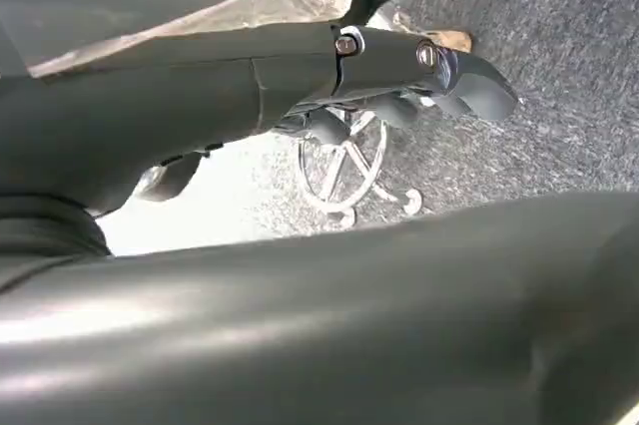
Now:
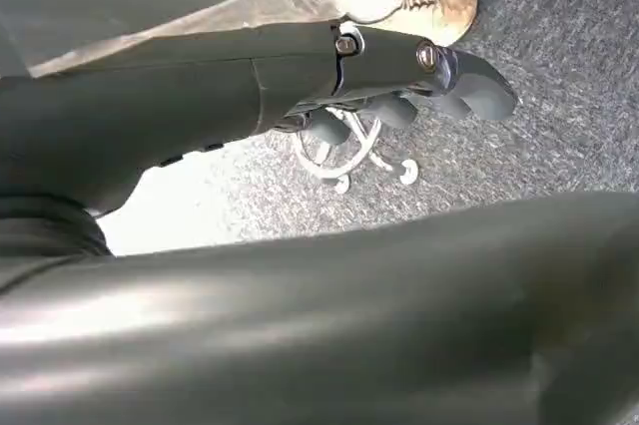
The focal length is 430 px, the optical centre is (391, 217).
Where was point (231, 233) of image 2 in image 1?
hidden
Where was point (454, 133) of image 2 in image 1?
[455, 160]
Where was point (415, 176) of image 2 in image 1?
[419, 205]
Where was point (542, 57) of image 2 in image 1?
[535, 82]
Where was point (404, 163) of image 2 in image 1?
[408, 193]
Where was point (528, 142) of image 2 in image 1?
[528, 164]
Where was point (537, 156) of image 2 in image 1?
[537, 177]
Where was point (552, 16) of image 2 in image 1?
[541, 43]
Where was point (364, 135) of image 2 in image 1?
[367, 168]
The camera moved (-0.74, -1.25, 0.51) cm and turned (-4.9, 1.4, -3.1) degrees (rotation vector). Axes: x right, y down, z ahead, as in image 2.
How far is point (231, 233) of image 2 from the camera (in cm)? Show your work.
Same point in image 1: hidden, so can't triangulate
Depth ≈ 118.8 cm
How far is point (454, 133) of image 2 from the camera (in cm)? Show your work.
Same point in image 1: (455, 160)
Lens distortion: small
Corrected for the turn = (455, 160) rotated by (4.9, -1.4, 3.1) degrees = (449, 126)
Disparity in y = 126 - 133 = -7 px, too small to triangulate
Depth ≈ 70.1 cm
